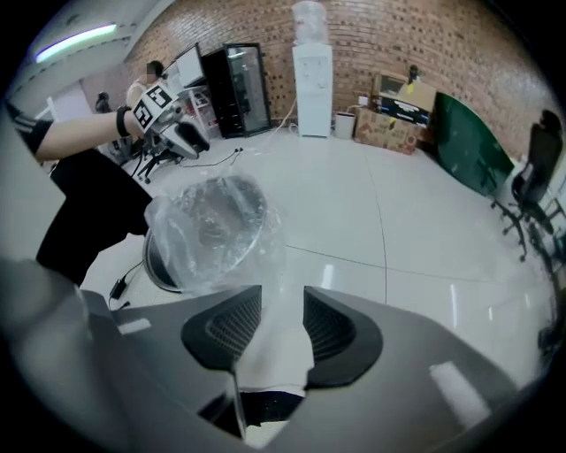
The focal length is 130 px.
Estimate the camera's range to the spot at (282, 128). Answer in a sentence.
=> From where the picture was taken, the spot at (282, 128) is about 150.1 centimeters away.
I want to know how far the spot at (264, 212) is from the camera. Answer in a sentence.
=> The distance between the lens and the spot at (264, 212) is 20.1 centimeters.
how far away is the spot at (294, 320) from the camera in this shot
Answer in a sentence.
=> The photo places the spot at (294, 320) at a depth of 33.2 centimeters.
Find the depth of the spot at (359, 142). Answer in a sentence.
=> The z-distance from the camera to the spot at (359, 142) is 106.5 centimeters.
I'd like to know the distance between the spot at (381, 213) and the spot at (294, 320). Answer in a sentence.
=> The distance of the spot at (381, 213) from the spot at (294, 320) is about 57.1 centimeters.
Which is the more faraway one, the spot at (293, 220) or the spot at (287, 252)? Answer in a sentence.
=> Looking at the spot at (293, 220) and the spot at (287, 252), the one further back is the spot at (293, 220).
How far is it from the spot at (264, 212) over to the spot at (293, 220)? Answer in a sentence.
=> distance from the spot at (264, 212) to the spot at (293, 220) is roughly 36.4 centimeters
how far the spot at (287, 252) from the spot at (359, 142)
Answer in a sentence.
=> A string stretched from the spot at (287, 252) to the spot at (359, 142) would measure 127.4 centimeters.
